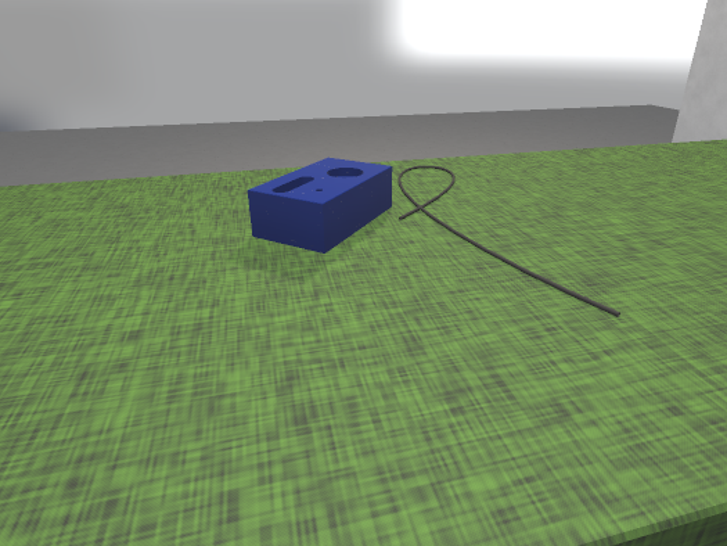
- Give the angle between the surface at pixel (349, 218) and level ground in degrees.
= 90
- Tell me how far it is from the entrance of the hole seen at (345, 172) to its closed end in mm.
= 8
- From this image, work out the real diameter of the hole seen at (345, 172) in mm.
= 34
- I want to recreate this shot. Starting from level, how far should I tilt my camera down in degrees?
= 28
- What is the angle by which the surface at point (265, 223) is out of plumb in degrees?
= 0
